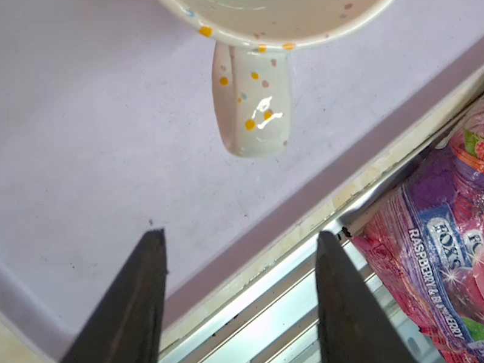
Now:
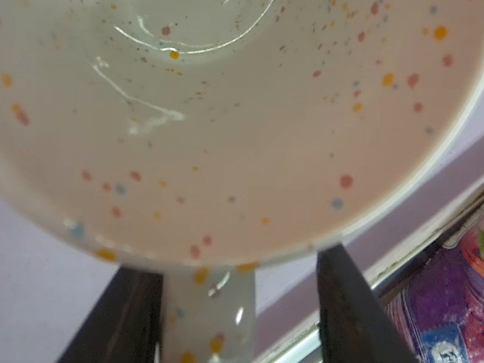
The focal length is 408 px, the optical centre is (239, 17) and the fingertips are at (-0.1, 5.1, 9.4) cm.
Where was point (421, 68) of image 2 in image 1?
out of view
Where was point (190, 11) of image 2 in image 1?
out of view
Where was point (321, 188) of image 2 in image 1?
[332, 12]
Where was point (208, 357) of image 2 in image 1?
[262, 122]
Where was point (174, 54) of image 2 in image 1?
out of view
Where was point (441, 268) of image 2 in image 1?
[433, 162]
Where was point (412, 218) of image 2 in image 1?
[406, 118]
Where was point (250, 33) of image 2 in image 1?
out of view
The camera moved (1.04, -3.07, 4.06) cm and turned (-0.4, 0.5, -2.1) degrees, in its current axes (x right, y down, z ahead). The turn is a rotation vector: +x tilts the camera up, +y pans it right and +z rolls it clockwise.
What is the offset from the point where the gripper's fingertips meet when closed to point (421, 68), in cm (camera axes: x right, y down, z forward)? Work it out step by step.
Match in image 1: out of view, so can't triangulate
Estimated depth ≈ 7.7 cm
Right of the camera = (x - centre x) * depth / focal length = (421 - 239) * 7.7 / 408 = 3.4 cm
Down from the camera = (y - centre y) * depth / focal length = (68 - 17) * 7.7 / 408 = 1.0 cm
From the fingertips = (right, down, depth) - fingertips = (3.4, 1.0, 7.7) - (-0.1, 5.1, 9.4) = (3.5, -4.1, -1.7) cm
Between the fingers? no
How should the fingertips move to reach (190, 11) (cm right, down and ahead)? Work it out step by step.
Match in image 1: out of view, so can't triangulate
Estimated depth ≈ 14.1 cm
Right of the camera = (x - centre x) * depth / focal length = (190 - 239) * 14.1 / 408 = -1.7 cm
Down from the camera = (y - centre y) * depth / focal length = (11 - 17) * 14.1 / 408 = -0.2 cm
From the fingertips = (right, down, depth) - fingertips = (-1.7, -0.2, 14.1) - (-0.1, 5.1, 9.4) = (-1.6, -5.3, 4.7) cm
Between the fingers? no
